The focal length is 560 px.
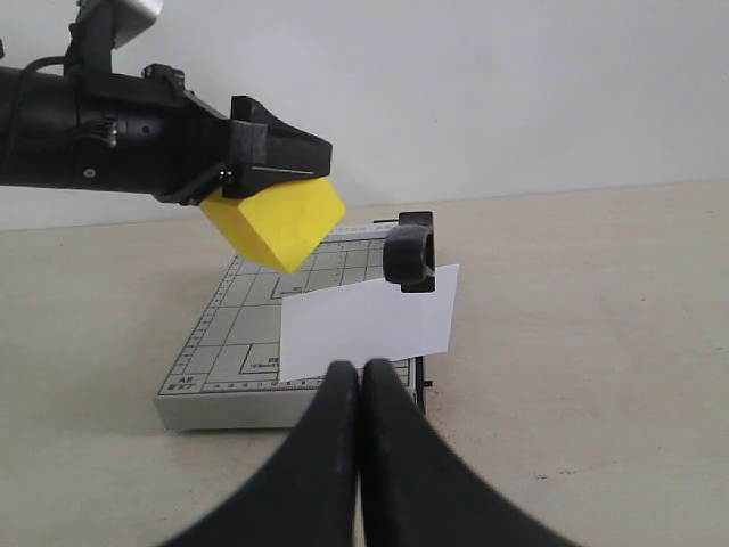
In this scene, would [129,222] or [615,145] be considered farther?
[129,222]

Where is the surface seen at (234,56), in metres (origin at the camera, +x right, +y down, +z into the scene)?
(-0.143, -0.215, 0.627)

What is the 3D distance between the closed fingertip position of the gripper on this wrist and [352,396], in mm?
22

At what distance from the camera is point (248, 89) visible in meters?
0.65

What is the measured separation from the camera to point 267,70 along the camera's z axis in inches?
24.86

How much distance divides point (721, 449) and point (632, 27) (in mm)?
415

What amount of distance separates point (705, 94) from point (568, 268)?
254mm

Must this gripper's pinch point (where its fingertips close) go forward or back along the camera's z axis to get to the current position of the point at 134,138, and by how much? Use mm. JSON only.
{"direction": "forward", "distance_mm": 164}

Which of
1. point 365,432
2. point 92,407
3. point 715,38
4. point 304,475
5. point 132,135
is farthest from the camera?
point 715,38

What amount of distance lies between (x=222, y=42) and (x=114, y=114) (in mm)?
382

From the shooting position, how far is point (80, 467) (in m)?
0.39

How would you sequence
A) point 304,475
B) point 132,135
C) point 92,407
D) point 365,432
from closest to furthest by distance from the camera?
point 304,475, point 365,432, point 132,135, point 92,407

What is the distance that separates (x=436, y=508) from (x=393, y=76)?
595 mm

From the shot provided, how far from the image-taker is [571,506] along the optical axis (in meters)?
0.32

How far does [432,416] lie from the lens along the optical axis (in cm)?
38.7

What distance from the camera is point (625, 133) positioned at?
0.62 m

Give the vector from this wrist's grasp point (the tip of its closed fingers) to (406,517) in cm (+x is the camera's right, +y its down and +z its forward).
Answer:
(0.5, -0.1, -5.6)

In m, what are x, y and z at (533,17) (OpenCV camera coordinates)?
(0.173, -0.235, 0.572)

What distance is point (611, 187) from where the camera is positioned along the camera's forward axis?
657 mm

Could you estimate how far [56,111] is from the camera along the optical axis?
10.27 inches

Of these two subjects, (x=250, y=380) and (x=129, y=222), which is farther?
(x=129, y=222)

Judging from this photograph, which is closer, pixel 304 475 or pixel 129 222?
pixel 304 475

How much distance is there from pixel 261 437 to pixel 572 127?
0.47 meters

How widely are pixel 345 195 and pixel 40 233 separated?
1.409 feet

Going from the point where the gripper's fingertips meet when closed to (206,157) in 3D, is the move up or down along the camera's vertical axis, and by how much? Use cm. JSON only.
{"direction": "up", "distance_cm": 8.0}

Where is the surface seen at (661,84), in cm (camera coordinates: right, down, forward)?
(31.2, -17.3, 59.2)

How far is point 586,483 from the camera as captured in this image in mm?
327
